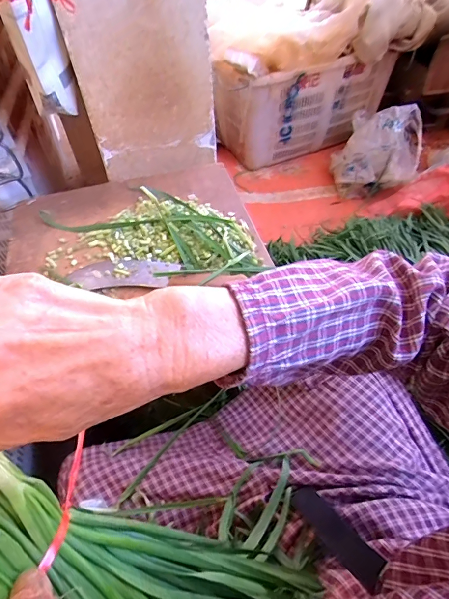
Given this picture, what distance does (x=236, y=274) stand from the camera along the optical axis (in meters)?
0.59

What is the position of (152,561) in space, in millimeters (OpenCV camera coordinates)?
(-51, 185, 264)

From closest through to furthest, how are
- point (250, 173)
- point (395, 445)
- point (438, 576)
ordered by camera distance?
1. point (438, 576)
2. point (395, 445)
3. point (250, 173)

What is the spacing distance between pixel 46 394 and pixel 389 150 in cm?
128.8

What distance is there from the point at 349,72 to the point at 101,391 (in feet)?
4.40

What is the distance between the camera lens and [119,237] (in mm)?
650

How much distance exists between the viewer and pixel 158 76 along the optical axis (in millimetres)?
733

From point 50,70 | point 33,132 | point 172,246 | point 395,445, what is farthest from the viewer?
point 33,132

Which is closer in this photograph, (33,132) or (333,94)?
(33,132)

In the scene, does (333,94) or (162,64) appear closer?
(162,64)

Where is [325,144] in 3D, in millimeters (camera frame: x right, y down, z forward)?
(394, -603, 1461)

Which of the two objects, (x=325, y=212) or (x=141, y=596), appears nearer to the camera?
(x=141, y=596)

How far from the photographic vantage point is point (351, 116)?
1308 millimetres

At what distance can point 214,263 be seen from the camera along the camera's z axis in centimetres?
60.1

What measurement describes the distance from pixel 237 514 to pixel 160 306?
0.38m

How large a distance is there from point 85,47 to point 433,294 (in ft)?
2.40

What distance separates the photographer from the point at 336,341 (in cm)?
23.6

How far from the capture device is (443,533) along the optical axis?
0.24 metres

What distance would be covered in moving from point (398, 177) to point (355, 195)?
0.16 metres

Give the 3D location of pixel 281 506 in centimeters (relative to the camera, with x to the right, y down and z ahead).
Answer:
(6.9, 25.1, 45.4)

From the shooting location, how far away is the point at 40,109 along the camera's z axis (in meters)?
0.75

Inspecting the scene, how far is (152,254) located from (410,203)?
0.80 m

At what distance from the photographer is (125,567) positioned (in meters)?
0.25
